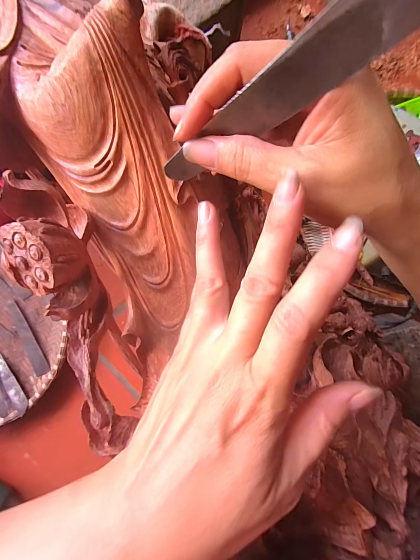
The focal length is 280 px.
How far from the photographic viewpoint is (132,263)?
0.215m

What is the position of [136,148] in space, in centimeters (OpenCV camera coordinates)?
(-4.6, -8.3, 16.8)

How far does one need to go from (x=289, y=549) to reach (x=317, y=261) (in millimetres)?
307

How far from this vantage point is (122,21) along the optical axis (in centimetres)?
14.1

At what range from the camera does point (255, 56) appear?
0.335ft

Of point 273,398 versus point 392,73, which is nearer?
point 273,398

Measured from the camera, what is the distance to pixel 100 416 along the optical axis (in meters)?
0.175

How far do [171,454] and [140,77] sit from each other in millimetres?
197

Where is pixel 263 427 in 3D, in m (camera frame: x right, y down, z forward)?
(0.021, 0.058, 0.117)

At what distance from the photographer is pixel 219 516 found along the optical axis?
0.115 meters

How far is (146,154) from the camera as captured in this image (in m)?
0.171

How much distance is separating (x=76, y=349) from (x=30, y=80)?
0.165 m

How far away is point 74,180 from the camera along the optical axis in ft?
0.611

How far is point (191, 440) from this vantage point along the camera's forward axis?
0.122 meters

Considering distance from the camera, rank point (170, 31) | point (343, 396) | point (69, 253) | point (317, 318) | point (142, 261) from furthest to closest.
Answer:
1. point (170, 31)
2. point (142, 261)
3. point (69, 253)
4. point (343, 396)
5. point (317, 318)

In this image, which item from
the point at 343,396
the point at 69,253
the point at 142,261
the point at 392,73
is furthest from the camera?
the point at 392,73

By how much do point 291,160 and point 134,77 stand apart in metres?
0.110

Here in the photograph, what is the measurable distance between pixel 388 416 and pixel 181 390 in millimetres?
181

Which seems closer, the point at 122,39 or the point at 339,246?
the point at 339,246

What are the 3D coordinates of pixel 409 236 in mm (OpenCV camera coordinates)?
(100, -22, 136)

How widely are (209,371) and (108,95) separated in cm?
16.0

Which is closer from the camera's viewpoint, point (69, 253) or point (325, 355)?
point (69, 253)

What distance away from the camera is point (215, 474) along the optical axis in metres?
0.116
